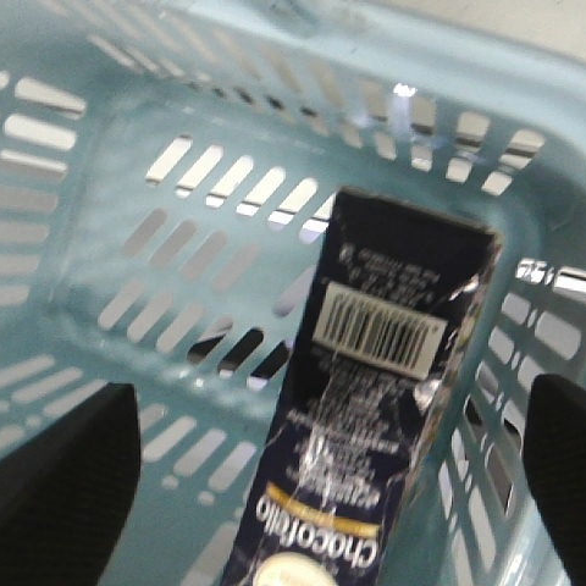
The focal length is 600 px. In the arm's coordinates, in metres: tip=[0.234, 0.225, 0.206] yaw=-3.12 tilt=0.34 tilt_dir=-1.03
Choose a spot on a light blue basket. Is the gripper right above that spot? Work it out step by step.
Light blue basket: at (147, 155)
Going straight down, the gripper lands at: (348, 383)
Error right in the picture ≈ -0.141 m
Error up in the picture ≈ 0.078 m
Picture right, in the arm's axes = (cos(yaw), sin(yaw)) = (cos(-3.12), sin(-3.12)) = (-1.000, -0.022)
Picture up, in the arm's axes = (-sin(yaw), cos(yaw)) = (0.022, -1.000)
Move = error right × picture right + error up × picture up = -0.141 × (-1.000, -0.022) + 0.078 × (0.022, -1.000) = (0.143, -0.075) m
Target = tip + move = (0.234, 0.225) + (0.143, -0.075) = (0.377, 0.150) m
Length of the move = √(0.143² + (-0.075)²) = 0.161 m
Lined up (within 0.02 m)? 0.161 ≥ 0.02, so no
